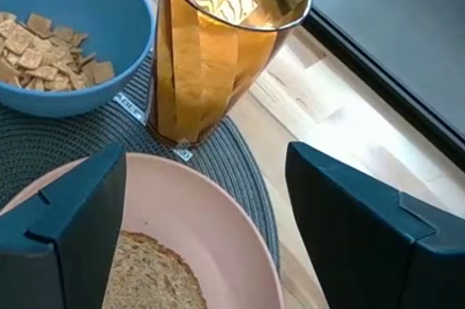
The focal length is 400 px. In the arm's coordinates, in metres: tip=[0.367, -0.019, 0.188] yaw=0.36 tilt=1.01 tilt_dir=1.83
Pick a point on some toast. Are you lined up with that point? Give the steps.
Toast: at (153, 292)
Where the gripper would land if lowered vertically: (147, 299)
Gap right in the image ~ 0.004 m
Gap up in the image ~ 0.005 m
Image right, in the arm's axes = (cos(yaw), sin(yaw)) = (cos(0.36), sin(0.36)) = (0.936, 0.352)
Image up, in the arm's axes = (-sin(yaw), cos(yaw)) = (-0.352, 0.936)
Move = gap right * image right + gap up * image up = 0.004 * (0.936, 0.352) + 0.005 * (-0.352, 0.936) = (0.002, 0.006) m
Target = tip + move = (0.367, -0.019) + (0.002, 0.006) = (0.369, -0.013) m
Length of the move = sqrt(0.002**2 + 0.006**2) = 0.006 m
Lined up (within 0.02 m)? 0.006 < 0.02, so yes
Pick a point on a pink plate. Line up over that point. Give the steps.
Pink plate: at (182, 210)
Where the gripper would land if lowered vertically: (147, 299)
Gap right in the image ~ 0.024 m
Gap up in the image ~ 0.063 m
Image right, in the arm's axes = (cos(yaw), sin(yaw)) = (cos(0.36), sin(0.36)) = (0.936, 0.352)
Image up, in the arm's axes = (-sin(yaw), cos(yaw)) = (-0.352, 0.936)
Move = gap right * image right + gap up * image up = 0.024 * (0.936, 0.352) + 0.063 * (-0.352, 0.936) = (0.000, 0.067) m
Target = tip + move = (0.367, -0.019) + (0.000, 0.067) = (0.367, 0.048) m
Length of the move = sqrt(0.000**2 + 0.067**2) = 0.067 m
Lined up to begin with (within 0.02 m)? 0.067 >= 0.02, so no
